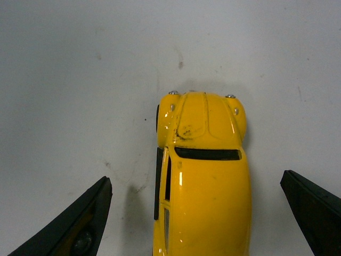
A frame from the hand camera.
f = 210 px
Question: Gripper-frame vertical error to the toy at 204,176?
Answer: Up by 0.008 m

